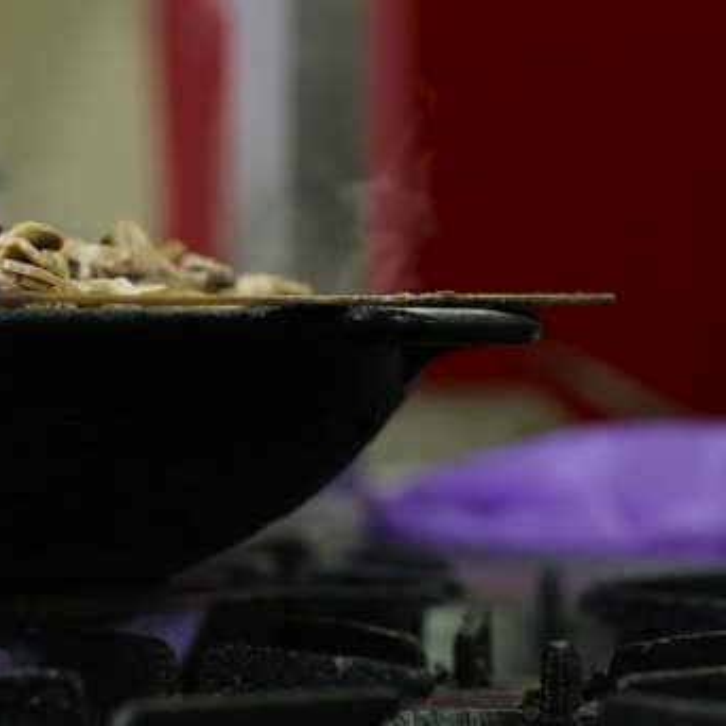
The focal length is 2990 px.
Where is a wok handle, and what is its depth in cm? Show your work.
Pixel: (463, 332)
Endpoints: (400, 340), (538, 321)
Size in pixels = sqrt((538 - 400)^2 + (340 - 321)^2) = 139 px
Physical size: about 5.0 cm
Depth = focal length * physical size / size in pixels = 2990 * 5.0 / 139 = 107.6 cm
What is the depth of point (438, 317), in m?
1.07
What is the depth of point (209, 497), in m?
1.10
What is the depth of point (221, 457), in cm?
108.1
